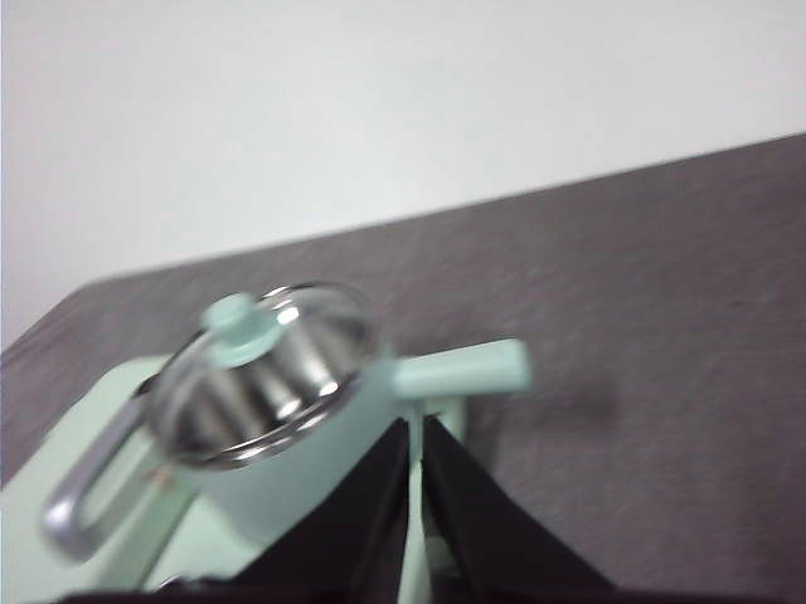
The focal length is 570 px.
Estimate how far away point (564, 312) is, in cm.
53.1
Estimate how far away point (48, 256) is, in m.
1.060
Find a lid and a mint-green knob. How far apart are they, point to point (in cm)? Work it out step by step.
Lid: at (275, 364), depth ≈ 33.9 cm
Mint-green knob: at (244, 332), depth ≈ 33.9 cm
Gap in the image plane ≈ 2.6 cm
Depth gap = 33.9 - 33.9 = 0.0 cm
Straight-line distance = sqrt(gap in the image plane^2 + depth gap^2) = sqrt(2.6^2 + 0.0^2) = 2.6 cm
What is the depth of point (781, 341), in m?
0.421
